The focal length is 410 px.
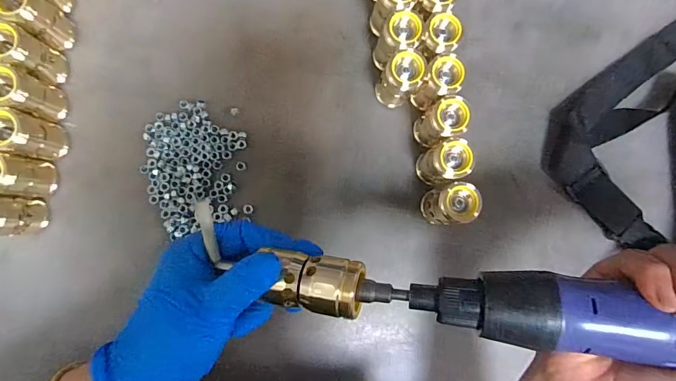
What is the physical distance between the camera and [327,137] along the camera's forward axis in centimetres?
36.7

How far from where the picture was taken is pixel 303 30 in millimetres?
370

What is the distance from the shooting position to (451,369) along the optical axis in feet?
1.257

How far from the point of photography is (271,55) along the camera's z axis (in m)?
0.368

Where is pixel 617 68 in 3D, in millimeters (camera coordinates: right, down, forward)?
(269, -117, 394)

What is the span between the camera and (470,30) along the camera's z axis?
396 millimetres

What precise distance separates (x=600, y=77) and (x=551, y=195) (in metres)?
0.124

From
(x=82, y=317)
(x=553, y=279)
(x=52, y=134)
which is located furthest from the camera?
(x=82, y=317)

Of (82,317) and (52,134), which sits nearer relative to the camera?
(52,134)

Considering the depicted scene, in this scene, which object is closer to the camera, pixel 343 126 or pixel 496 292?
pixel 496 292

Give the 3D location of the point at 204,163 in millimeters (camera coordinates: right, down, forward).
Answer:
(-116, -23, 357)

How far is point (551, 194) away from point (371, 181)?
0.167 meters

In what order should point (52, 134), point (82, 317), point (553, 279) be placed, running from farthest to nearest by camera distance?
1. point (82, 317)
2. point (52, 134)
3. point (553, 279)

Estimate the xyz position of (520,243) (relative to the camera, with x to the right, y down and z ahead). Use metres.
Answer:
(0.170, 0.049, 0.380)

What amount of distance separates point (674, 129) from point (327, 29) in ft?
1.124

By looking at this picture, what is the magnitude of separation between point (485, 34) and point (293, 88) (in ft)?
0.637

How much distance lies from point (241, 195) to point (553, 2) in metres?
0.346

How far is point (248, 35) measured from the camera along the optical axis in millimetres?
366

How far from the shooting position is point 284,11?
0.369 m

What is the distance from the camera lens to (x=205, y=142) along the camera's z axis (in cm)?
35.9

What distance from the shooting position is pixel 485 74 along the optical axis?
39.3 cm

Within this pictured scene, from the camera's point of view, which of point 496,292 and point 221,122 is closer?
point 496,292

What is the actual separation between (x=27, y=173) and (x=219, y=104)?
158mm
